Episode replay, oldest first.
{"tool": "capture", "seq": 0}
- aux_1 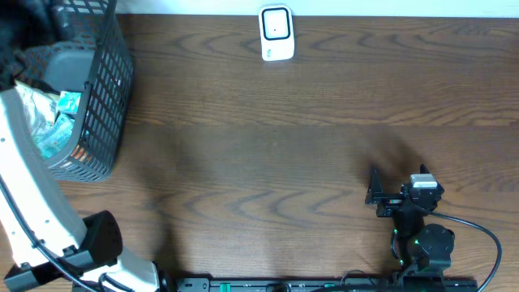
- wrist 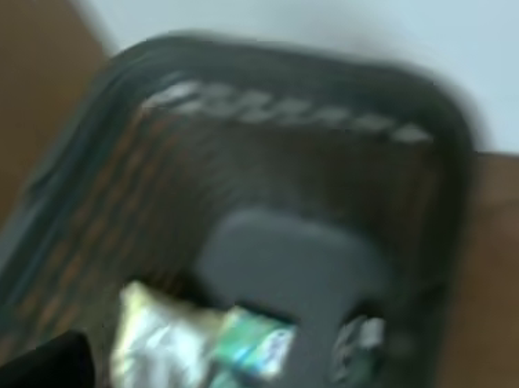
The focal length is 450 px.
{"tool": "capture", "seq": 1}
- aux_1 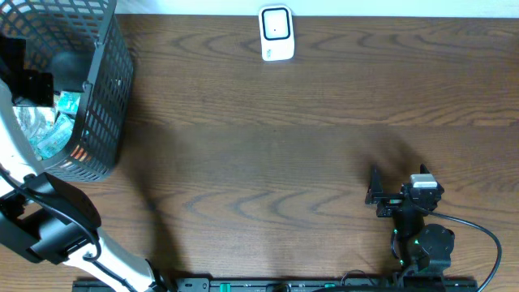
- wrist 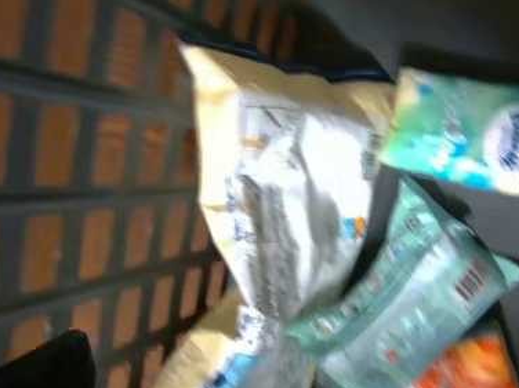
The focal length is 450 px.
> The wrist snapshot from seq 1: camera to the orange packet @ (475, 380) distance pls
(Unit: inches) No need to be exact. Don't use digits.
nine inches
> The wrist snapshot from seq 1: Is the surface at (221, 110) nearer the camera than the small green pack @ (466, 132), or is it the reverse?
the surface at (221, 110)
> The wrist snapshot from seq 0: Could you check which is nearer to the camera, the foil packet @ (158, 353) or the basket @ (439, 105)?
the basket
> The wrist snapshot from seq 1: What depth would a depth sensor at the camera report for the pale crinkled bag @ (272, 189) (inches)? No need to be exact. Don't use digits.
seven inches
